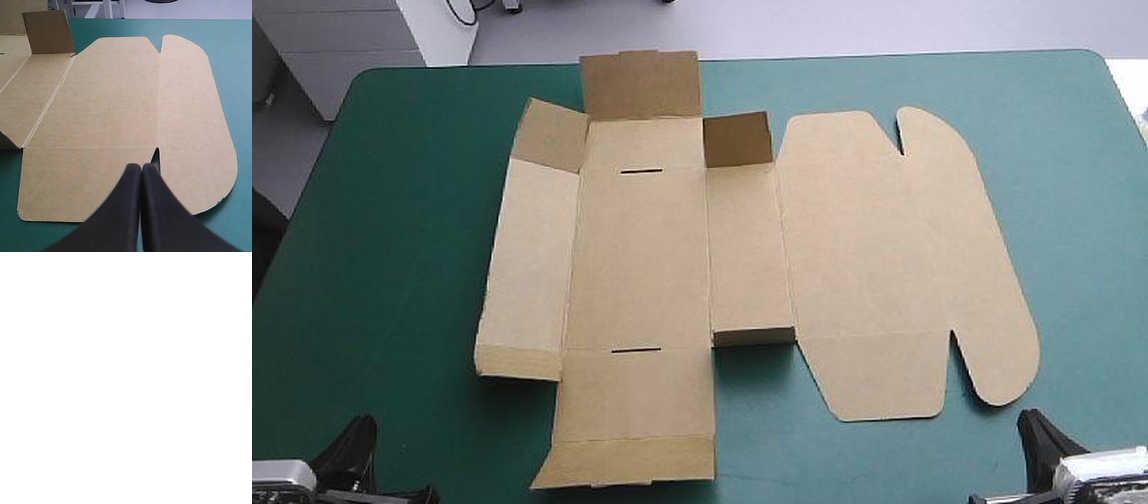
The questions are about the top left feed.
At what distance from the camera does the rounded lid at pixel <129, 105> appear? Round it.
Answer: Seen from the camera, the rounded lid at pixel <129, 105> lies at a depth of 42 centimetres.
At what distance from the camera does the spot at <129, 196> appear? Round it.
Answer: Seen from the camera, the spot at <129, 196> lies at a depth of 9 centimetres.
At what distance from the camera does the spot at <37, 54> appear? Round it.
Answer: Seen from the camera, the spot at <37, 54> lies at a depth of 57 centimetres.
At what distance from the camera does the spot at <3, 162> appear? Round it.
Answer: Seen from the camera, the spot at <3, 162> lies at a depth of 35 centimetres.
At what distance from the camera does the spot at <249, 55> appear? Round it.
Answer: Seen from the camera, the spot at <249, 55> lies at a depth of 52 centimetres.
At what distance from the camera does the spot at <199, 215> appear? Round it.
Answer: Seen from the camera, the spot at <199, 215> lies at a depth of 28 centimetres.
